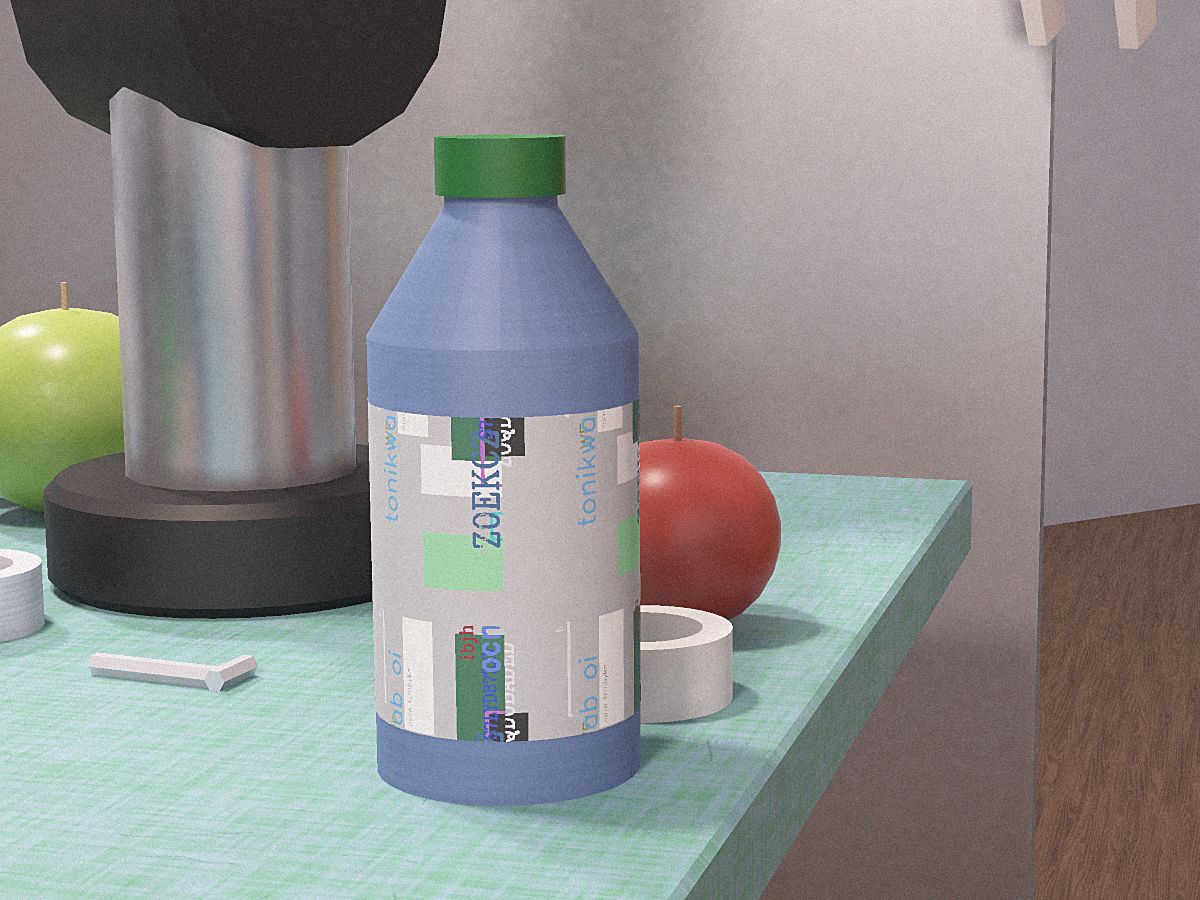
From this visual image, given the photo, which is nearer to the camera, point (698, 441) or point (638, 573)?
point (638, 573)

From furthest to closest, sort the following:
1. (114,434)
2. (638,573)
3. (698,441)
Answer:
(114,434) > (698,441) > (638,573)

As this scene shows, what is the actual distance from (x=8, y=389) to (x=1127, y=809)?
2.159 metres

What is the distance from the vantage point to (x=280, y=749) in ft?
1.794

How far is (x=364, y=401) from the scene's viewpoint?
1171mm

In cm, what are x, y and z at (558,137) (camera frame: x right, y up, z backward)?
(-0.9, 7.0, -50.3)

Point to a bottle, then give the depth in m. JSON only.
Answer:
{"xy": [504, 496], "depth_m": 0.491}

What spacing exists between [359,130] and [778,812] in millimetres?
259

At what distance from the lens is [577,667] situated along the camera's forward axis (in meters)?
0.503

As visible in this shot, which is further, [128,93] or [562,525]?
[128,93]

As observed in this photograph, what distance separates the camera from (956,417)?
108.5cm

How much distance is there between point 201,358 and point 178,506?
0.157 ft

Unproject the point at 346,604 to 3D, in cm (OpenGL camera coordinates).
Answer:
(-7.8, -4.8, -69.0)

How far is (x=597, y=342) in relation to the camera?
495mm

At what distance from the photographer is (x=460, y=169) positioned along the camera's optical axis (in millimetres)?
498

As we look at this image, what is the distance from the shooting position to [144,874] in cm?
46.2

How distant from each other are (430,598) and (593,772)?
0.055 m

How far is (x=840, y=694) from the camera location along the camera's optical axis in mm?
619
